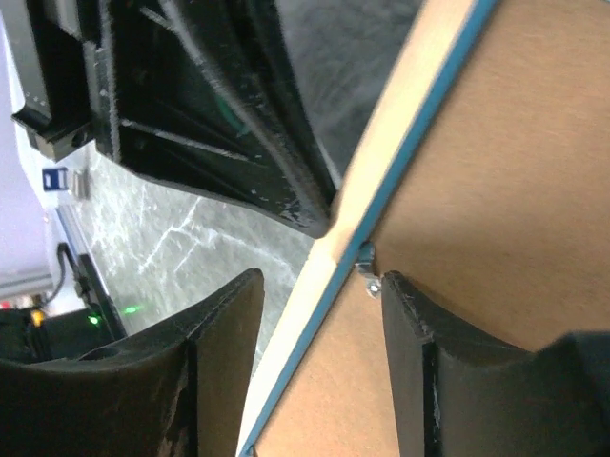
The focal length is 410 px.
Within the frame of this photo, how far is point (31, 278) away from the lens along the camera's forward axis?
2.640 ft

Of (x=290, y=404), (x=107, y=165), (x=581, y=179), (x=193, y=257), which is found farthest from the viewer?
(x=107, y=165)

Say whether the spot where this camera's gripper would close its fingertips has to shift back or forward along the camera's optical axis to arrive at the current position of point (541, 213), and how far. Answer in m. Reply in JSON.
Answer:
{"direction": "back", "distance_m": 0.038}

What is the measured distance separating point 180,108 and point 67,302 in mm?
578

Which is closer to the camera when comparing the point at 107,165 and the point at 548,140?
the point at 548,140

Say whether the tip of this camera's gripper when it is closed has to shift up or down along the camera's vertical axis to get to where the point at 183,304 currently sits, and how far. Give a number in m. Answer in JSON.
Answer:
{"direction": "down", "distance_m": 0.043}

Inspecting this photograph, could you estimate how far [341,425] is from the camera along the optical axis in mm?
195

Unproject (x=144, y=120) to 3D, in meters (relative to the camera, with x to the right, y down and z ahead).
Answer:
(-0.053, -0.036, 0.142)

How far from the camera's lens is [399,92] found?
5.01 inches

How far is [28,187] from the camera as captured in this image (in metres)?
0.67

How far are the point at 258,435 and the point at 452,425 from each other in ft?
0.74

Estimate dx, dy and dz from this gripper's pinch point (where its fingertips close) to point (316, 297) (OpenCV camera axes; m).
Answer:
(-0.001, 0.012, 0.032)

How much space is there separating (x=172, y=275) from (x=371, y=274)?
236mm

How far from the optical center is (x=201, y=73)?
13.1 centimetres

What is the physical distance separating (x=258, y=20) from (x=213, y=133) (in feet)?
0.13

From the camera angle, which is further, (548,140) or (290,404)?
(290,404)

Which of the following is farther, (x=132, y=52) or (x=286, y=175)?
(x=286, y=175)

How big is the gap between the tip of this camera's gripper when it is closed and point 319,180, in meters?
0.04

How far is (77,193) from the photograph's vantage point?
510 millimetres

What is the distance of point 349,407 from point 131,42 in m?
0.17

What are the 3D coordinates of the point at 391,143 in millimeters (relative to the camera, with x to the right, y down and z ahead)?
(28, -28, 134)

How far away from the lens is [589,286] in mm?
107

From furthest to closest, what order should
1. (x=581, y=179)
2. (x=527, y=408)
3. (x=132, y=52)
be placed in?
(x=132, y=52), (x=581, y=179), (x=527, y=408)

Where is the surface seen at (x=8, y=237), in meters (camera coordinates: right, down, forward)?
(-0.493, 0.015, 0.725)

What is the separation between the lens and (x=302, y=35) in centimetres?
18.2

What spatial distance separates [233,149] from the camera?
0.14 metres

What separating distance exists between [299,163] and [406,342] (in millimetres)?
76
